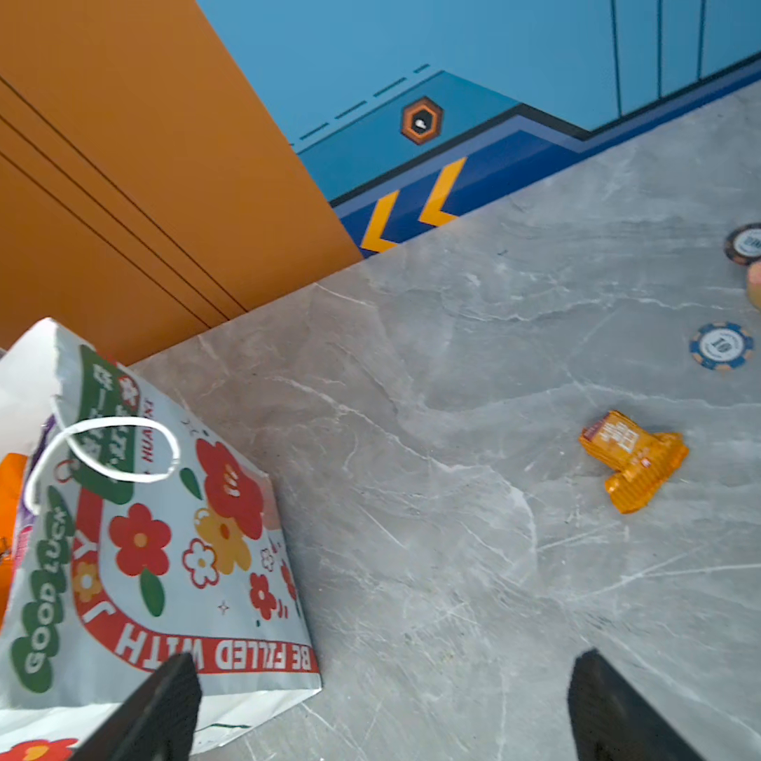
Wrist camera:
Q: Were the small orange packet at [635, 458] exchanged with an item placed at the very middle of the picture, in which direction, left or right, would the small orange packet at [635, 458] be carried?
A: left
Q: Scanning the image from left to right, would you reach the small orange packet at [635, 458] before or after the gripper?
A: after
